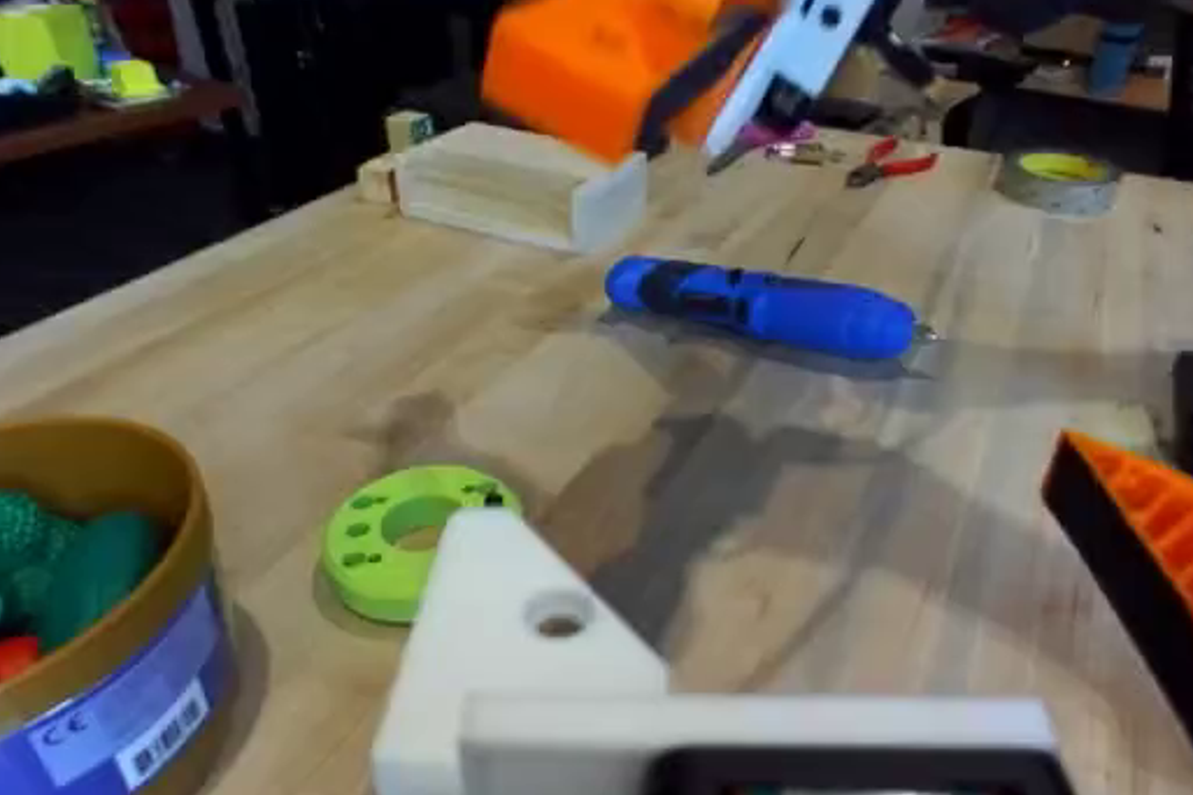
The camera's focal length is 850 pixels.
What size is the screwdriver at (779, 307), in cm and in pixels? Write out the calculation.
Actual size ≈ 22.5 cm
Opposite edges: (607, 275), (931, 336)
Size in pixels = √((931 - 607)² + (336 - 275)²) = 330 px
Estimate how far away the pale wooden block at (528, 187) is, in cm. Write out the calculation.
Actual size ≈ 21.0 cm
Opposite edges: (402, 163), (644, 210)
Size in pixels = √((644 - 402)² + (210 - 163)²) = 247 px
Depth = focal length × actual size / size in pixels = 850 × 21.0 / 247 = 72.3 cm
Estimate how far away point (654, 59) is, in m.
0.206
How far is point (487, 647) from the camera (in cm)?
12.6
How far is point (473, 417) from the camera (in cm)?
48.8
